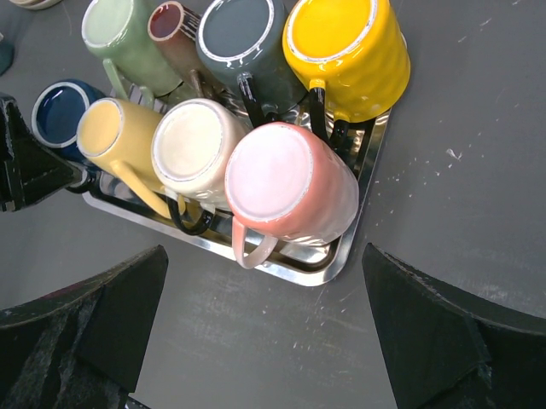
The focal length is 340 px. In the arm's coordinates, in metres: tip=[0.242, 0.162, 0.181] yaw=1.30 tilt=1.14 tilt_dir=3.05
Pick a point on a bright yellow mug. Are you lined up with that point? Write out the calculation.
Bright yellow mug: at (341, 47)
Spot straight below the gripper: (335, 269)
Offset right in the image ≈ 0.030 m
Offset up in the image ≈ 0.150 m
Image right, in the arm's axes = (cos(yaw), sin(yaw)) = (cos(1.30), sin(1.30)) = (0.267, 0.964)
Image up, in the arm's axes = (-sin(yaw), cos(yaw)) = (-0.964, 0.267)
Move = offset right * image right + offset up * image up = 0.030 * (0.267, 0.964) + 0.150 * (-0.964, 0.267) = (-0.137, 0.069) m
Goal = tip + move = (0.242, 0.162) + (-0.137, 0.069) = (0.105, 0.231) m
Distance to move = sqrt((-0.137)^2 + 0.069^2) = 0.153 m
Lined up (within 0.02 m)? 0.153 >= 0.02, so no
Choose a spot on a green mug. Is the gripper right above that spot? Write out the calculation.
Green mug: at (120, 35)
Spot straight below the gripper: (335, 269)
Offset right in the image ≈ -0.183 m
Offset up in the image ≈ 0.227 m
Image right, in the arm's axes = (cos(yaw), sin(yaw)) = (cos(1.30), sin(1.30)) = (0.267, 0.964)
Image up, in the arm's axes = (-sin(yaw), cos(yaw)) = (-0.964, 0.267)
Move = offset right * image right + offset up * image up = -0.183 * (0.267, 0.964) + 0.227 * (-0.964, 0.267) = (-0.268, -0.116) m
Goal = tip + move = (0.242, 0.162) + (-0.268, -0.116) = (-0.026, 0.046) m
Distance to move = sqrt((-0.268)^2 + (-0.116)^2) = 0.292 m
Lined up (within 0.02 m)? 0.292 >= 0.02, so no
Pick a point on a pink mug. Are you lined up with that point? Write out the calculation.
Pink mug: at (290, 182)
Spot straight below the gripper: (335, 269)
Offset right in the image ≈ -0.009 m
Offset up in the image ≈ 0.055 m
Image right, in the arm's axes = (cos(yaw), sin(yaw)) = (cos(1.30), sin(1.30)) = (0.267, 0.964)
Image up, in the arm's axes = (-sin(yaw), cos(yaw)) = (-0.964, 0.267)
Move = offset right * image right + offset up * image up = -0.009 * (0.267, 0.964) + 0.055 * (-0.964, 0.267) = (-0.055, 0.006) m
Goal = tip + move = (0.242, 0.162) + (-0.055, 0.006) = (0.187, 0.168) m
Distance to move = sqrt((-0.055)^2 + 0.006^2) = 0.055 m
Lined up (within 0.02 m)? 0.055 >= 0.02, so no
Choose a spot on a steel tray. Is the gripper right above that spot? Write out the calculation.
Steel tray: at (345, 256)
Spot straight below the gripper: (335, 269)
Offset right in the image ≈ 0.010 m
Offset up in the image ≈ 0.011 m
Image right, in the arm's axes = (cos(yaw), sin(yaw)) = (cos(1.30), sin(1.30)) = (0.267, 0.964)
Image up, in the arm's axes = (-sin(yaw), cos(yaw)) = (-0.964, 0.267)
Move = offset right * image right + offset up * image up = 0.010 * (0.267, 0.964) + 0.011 * (-0.964, 0.267) = (-0.008, 0.013) m
Goal = tip + move = (0.242, 0.162) + (-0.008, 0.013) = (0.234, 0.175) m
Distance to move = sqrt((-0.008)^2 + 0.013^2) = 0.015 m
Lined up (within 0.02 m)? 0.015 < 0.02, so yes
